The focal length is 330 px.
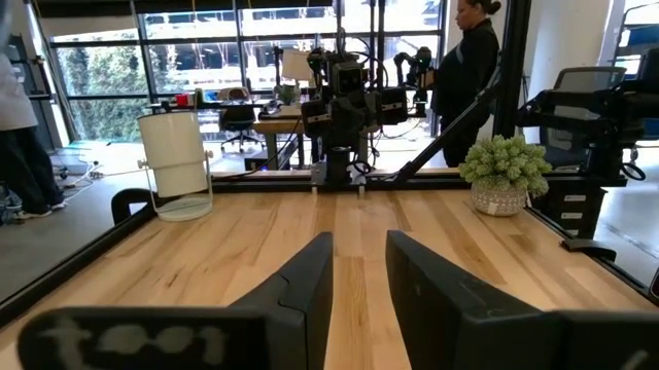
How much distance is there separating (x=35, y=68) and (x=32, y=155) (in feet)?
6.342

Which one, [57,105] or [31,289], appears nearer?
[31,289]

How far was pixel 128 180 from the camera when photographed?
3.726m

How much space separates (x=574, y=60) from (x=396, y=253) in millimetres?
4010

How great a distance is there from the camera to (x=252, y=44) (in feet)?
13.396

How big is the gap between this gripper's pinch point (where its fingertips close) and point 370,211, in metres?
0.551

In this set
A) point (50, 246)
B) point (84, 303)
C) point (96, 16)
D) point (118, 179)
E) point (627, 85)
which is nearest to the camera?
point (84, 303)

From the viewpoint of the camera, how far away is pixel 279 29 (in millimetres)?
4021

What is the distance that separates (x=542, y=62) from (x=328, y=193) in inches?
137.93

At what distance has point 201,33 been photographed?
4063 millimetres

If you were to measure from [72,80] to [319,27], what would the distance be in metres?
3.255

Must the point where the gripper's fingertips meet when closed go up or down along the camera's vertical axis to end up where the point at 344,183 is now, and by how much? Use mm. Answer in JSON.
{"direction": "up", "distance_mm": 30}

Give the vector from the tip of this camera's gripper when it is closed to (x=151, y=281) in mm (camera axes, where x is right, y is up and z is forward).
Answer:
(-251, -105, 333)

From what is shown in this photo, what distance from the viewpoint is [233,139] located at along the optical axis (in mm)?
3906

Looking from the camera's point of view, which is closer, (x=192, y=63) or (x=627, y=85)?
(x=627, y=85)

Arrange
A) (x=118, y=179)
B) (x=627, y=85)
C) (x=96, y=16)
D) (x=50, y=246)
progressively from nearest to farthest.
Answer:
1. (x=627, y=85)
2. (x=50, y=246)
3. (x=118, y=179)
4. (x=96, y=16)

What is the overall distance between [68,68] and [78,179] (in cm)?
170.8

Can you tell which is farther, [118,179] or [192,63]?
[192,63]

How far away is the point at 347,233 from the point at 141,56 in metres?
4.660

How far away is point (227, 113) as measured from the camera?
384.4cm

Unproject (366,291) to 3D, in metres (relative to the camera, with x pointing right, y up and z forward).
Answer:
(0.042, -0.127, 0.411)

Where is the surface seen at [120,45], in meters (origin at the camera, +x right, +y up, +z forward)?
(-2.628, 1.784, 4.117)

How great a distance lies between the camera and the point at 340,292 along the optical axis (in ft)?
1.352

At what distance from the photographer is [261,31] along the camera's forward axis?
4029mm

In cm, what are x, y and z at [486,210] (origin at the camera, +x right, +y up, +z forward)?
(28.6, -4.0, 61.4)

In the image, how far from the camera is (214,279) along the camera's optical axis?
17.50 inches

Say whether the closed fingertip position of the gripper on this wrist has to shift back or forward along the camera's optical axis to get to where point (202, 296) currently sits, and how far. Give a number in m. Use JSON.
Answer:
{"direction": "forward", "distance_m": 0.301}
